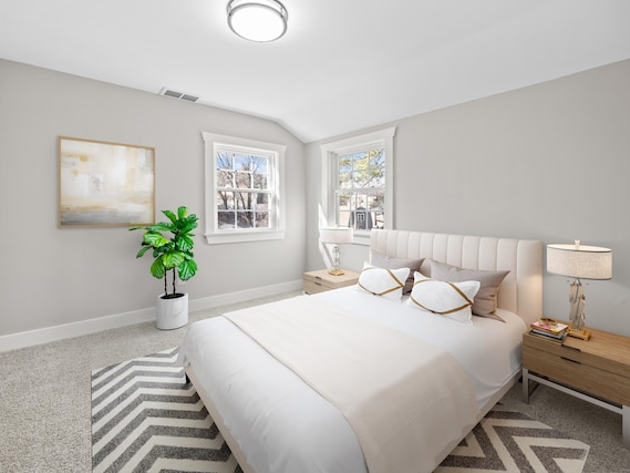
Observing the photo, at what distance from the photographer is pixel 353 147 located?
422 cm

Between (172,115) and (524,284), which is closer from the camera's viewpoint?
(524,284)

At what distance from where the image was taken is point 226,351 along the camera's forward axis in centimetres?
176

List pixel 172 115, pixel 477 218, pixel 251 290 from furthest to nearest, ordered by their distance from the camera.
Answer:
1. pixel 251 290
2. pixel 172 115
3. pixel 477 218

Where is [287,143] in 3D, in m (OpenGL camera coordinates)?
(-0.43, 1.43, -4.69)

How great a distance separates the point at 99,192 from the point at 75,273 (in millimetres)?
869

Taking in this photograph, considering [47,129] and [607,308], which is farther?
[47,129]

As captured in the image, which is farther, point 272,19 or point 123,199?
point 123,199

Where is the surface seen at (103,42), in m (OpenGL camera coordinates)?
(-1.72, 1.58, -2.43)

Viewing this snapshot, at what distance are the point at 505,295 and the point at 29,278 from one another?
14.1 ft

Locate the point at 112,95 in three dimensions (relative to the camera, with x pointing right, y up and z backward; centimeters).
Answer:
(-217, 150, -318)

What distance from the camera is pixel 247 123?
4239mm

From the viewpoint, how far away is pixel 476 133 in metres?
2.96

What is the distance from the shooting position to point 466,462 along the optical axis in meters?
1.65

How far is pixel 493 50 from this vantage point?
2448 millimetres

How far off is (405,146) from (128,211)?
319cm

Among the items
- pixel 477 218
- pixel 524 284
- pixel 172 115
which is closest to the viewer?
pixel 524 284

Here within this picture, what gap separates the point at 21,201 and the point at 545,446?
4.44 m

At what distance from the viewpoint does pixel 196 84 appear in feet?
10.6

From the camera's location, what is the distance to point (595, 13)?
6.56ft

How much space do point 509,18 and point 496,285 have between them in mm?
1893

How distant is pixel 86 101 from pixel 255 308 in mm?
2754

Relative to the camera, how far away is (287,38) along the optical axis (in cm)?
242
